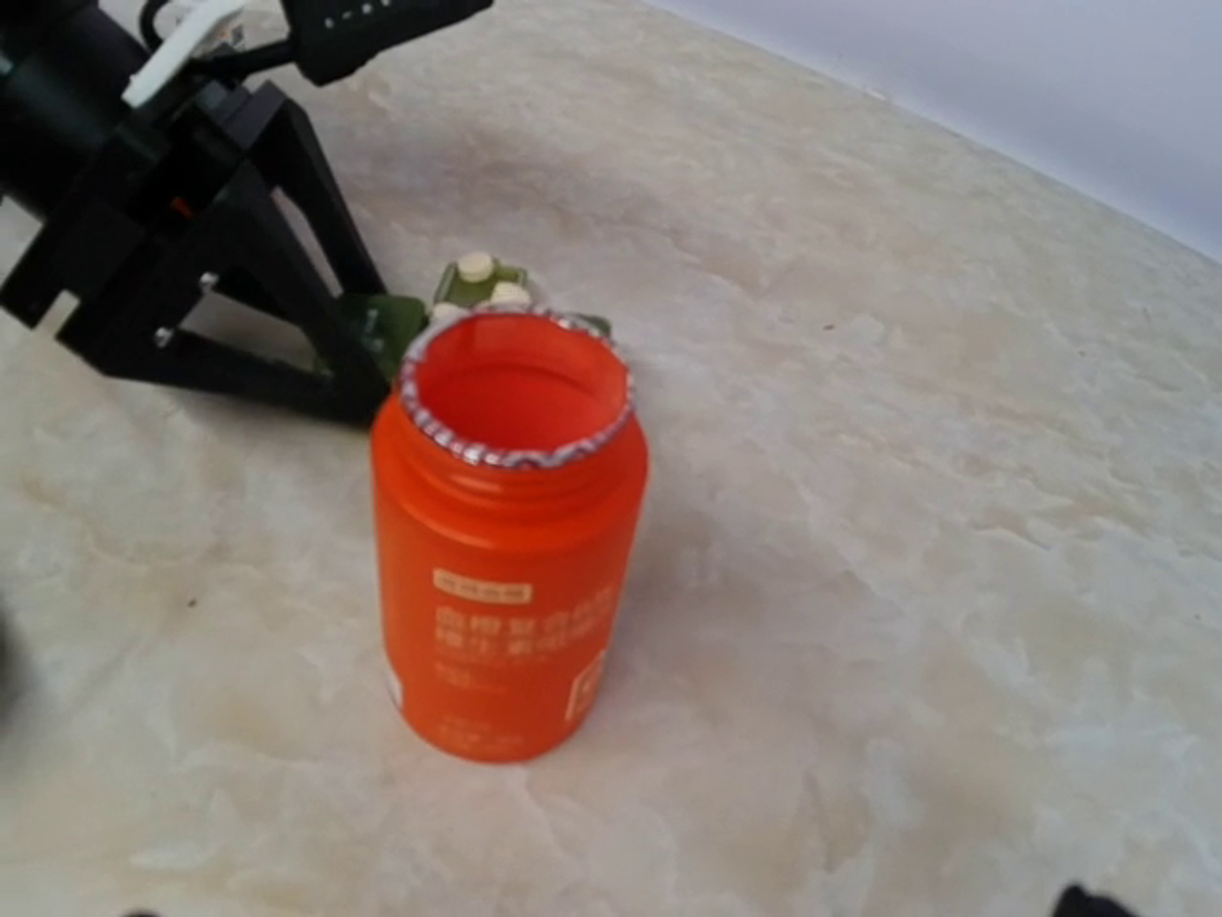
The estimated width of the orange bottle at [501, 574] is 5 cm.
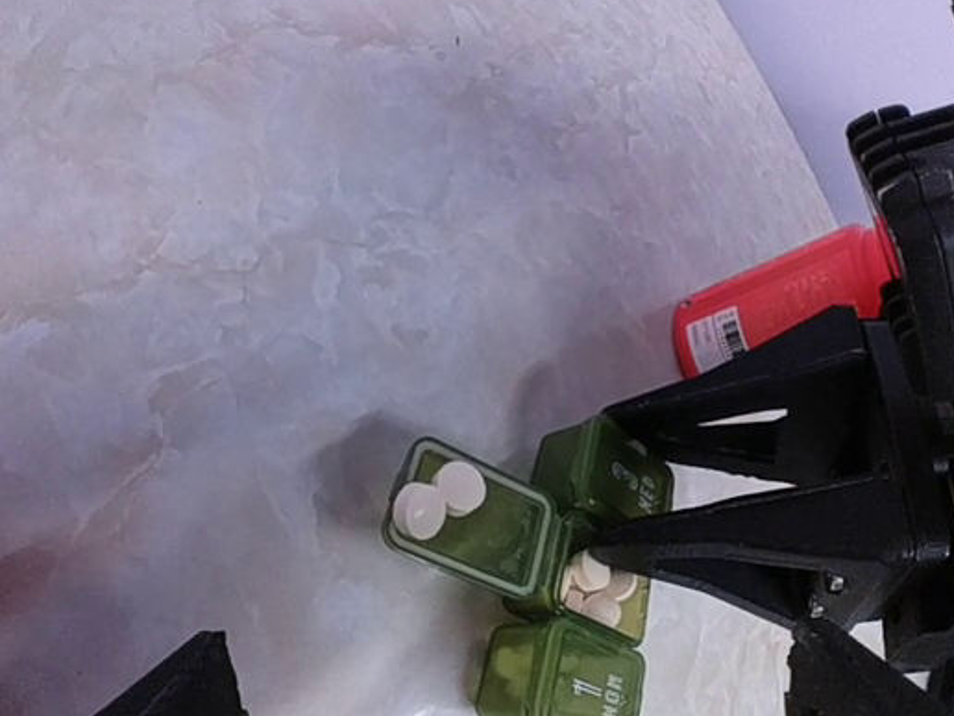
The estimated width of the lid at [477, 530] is 3 cm.
